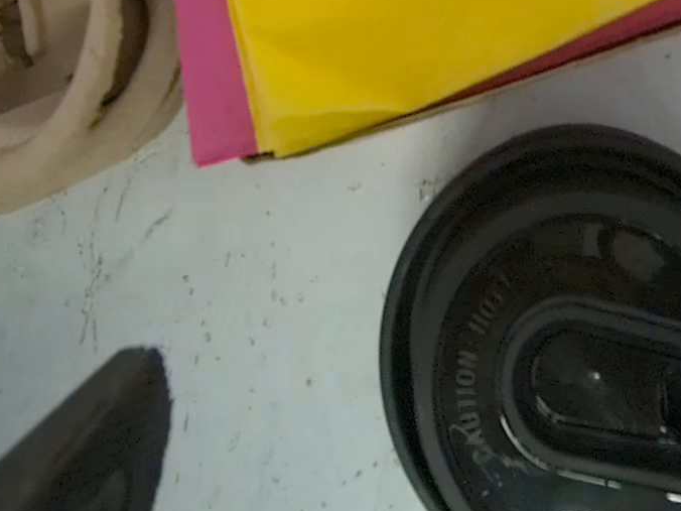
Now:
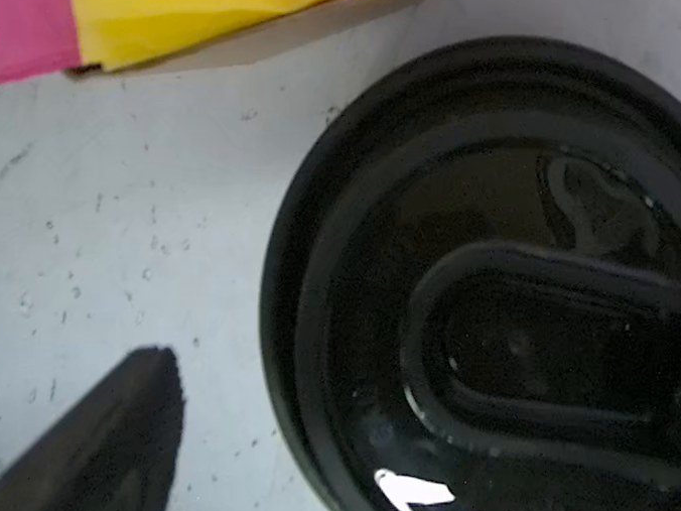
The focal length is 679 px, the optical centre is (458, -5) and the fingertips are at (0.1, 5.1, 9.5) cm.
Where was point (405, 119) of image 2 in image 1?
[494, 196]
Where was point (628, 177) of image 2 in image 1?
[674, 244]
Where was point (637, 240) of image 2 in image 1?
out of view
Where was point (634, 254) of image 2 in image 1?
out of view
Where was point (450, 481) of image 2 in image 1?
[542, 499]
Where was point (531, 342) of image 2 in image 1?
[602, 381]
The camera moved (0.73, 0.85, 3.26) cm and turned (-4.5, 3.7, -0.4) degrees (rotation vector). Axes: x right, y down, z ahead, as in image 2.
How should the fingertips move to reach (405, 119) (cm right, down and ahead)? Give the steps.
Same point in image 1: (494, 196)
Lens distortion: small
Without the rotation = (494, 196) rotated by (4.5, -3.7, 0.4) degrees = (449, 139)
Disparity in x = 449 - 405 = 44 px
Pixels from centre = 449 - 458 = -9 px
Depth = (focal length * move right - pixels from centre * move ahead) / disparity = (679 * 0.73 - (-9) * 3.26) / 44 = (495.67 - (-29.34)) / 44 = 525.01 / 44 = 11.9 cm
Right of the camera ~ -0.9 cm
Down from the camera ~ 2.0 cm
Offset = (right, down, depth) - fingertips = (-0.9, 2.0, 11.9) - (0.1, 5.1, 9.5) = (-1.0, -3.1, 2.4) cm
Between the fingers? no
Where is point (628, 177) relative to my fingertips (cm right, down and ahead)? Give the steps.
Same point in image 1: (674, 244)
Lens distortion: small
Without the rotation = (674, 244) rotated by (4.5, -3.7, 0.4) degrees = (620, 183)
Disparity in x = 620 - 628 = -8 px, too small to triangulate
Depth ~ 10.8 cm
Right of the camera ~ 2.7 cm
Down from the camera ~ 2.7 cm
Offset = (right, down, depth) - fingertips = (2.7, 2.7, 10.8) - (0.1, 5.1, 9.5) = (2.6, -2.4, 1.3) cm
Between the fingers? no
